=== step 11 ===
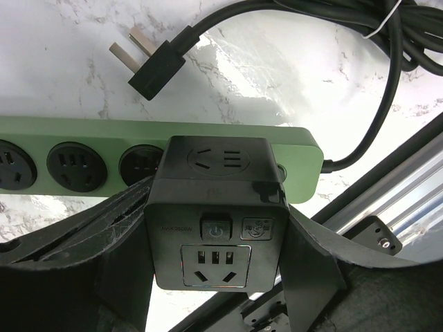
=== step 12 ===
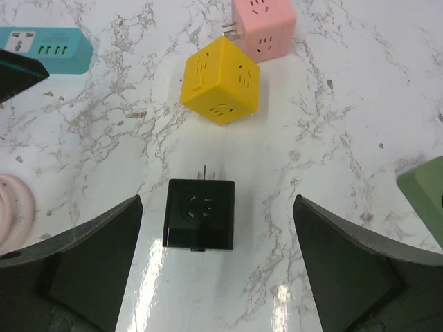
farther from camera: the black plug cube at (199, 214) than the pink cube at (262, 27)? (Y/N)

N

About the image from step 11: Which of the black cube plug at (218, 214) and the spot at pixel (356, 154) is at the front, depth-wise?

It's the black cube plug at (218, 214).

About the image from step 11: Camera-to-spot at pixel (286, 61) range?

It's 20.1 centimetres away.

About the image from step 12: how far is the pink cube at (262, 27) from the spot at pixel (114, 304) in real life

Around 29.0 centimetres.

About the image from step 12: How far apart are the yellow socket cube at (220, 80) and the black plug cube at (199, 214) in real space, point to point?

Approximately 12.0 centimetres.

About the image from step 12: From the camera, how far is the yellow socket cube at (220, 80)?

The depth is 24.4 centimetres.

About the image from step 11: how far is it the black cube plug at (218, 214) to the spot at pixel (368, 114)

19.0 centimetres

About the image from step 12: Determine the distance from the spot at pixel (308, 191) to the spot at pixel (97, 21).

roughly 37.4 centimetres

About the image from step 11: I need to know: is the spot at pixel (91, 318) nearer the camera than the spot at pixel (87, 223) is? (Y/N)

Y

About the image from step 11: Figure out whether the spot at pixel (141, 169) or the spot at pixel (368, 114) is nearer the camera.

The spot at pixel (141, 169) sits closer.

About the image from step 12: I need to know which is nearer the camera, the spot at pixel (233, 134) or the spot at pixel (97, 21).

It's the spot at pixel (233, 134).

